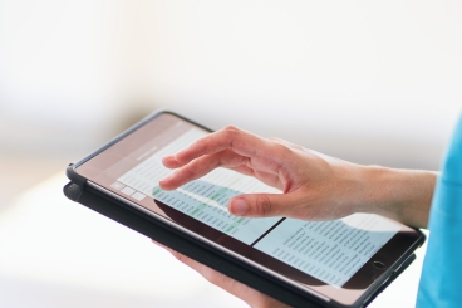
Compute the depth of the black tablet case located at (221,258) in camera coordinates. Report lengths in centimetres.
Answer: 77.7
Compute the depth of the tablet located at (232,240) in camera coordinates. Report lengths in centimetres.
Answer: 79.2
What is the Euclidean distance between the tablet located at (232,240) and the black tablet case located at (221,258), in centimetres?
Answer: 2.0
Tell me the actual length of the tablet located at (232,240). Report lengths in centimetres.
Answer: 23.0
